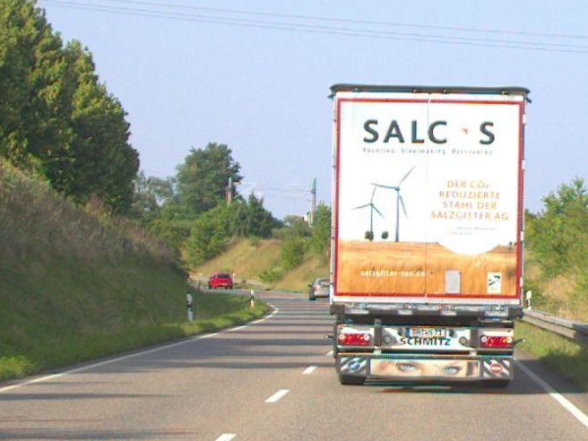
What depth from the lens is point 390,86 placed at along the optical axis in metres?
39.6

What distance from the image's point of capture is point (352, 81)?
3954 cm

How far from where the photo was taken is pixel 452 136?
3959cm

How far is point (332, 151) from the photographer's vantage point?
130 ft

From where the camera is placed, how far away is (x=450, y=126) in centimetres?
3962

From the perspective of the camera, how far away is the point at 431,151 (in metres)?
39.6

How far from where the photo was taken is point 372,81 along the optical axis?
3968cm
